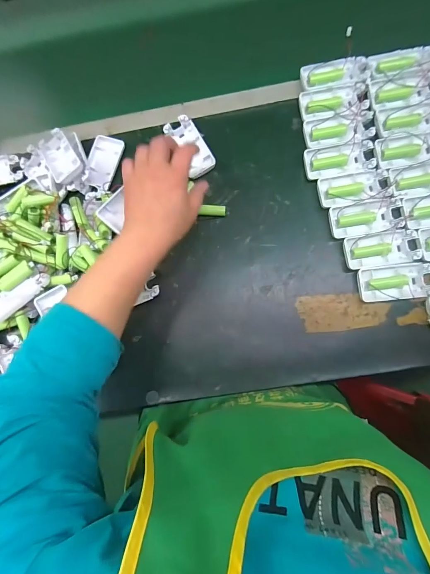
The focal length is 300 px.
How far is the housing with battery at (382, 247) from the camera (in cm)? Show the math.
Edge pixels: (344, 255), (420, 243)
Physical span ≈ 10.5 cm
Span in pixels = √((420 - 344)² + (255 - 243)²) = 77 px
Depth = focal length × physical span / span in pixels = 300 × 10.5 / 77 = 40.9 cm
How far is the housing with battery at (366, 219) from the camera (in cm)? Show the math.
Edge pixels: (329, 225), (403, 211)
Physical span ≈ 10.3 cm
Span in pixels = √((403 - 329)² + (225 - 211)²) = 75 px
Depth = focal length × physical span / span in pixels = 300 × 10.3 / 75 = 41.2 cm
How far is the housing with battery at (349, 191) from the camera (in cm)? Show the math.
Edge pixels: (318, 195), (389, 183)
Physical span ≈ 10.2 cm
Span in pixels = √((389 - 318)² + (195 - 183)²) = 72 px
Depth = focal length × physical span / span in pixels = 300 × 10.2 / 72 = 42.5 cm
